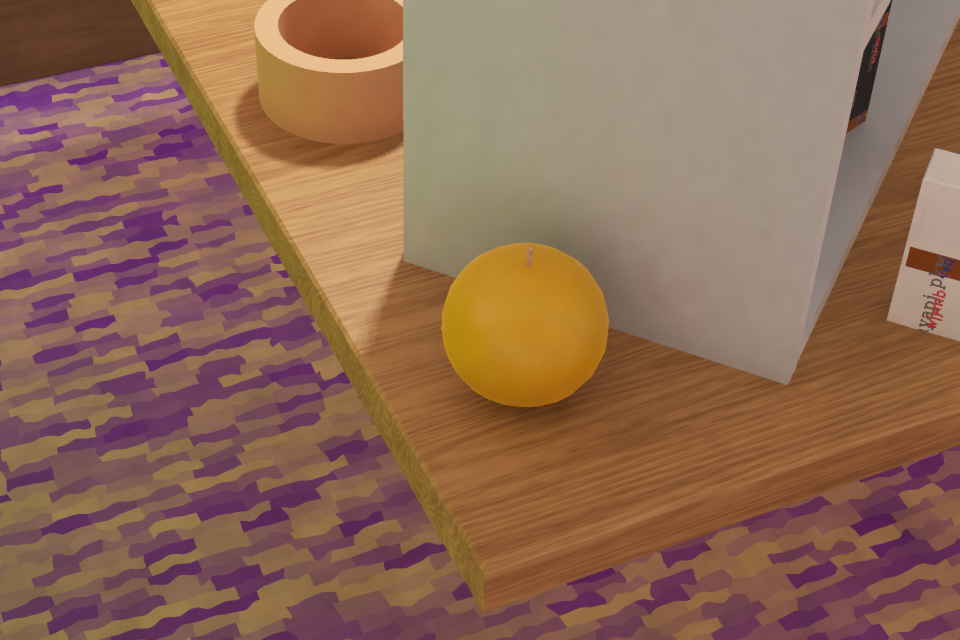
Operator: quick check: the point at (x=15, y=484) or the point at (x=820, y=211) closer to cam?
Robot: The point at (x=820, y=211) sits closer.
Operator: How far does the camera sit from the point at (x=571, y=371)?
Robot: Around 76.0cm.
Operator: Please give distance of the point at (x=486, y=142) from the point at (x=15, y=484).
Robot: It comes to 105.8cm.
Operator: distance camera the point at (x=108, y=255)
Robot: It's roughly 198.3cm from the lens.
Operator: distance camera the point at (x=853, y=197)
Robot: Looks like 90.3cm.
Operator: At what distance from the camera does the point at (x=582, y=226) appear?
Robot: Estimated at 80.7cm.
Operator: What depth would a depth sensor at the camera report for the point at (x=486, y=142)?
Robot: Estimated at 80.0cm.
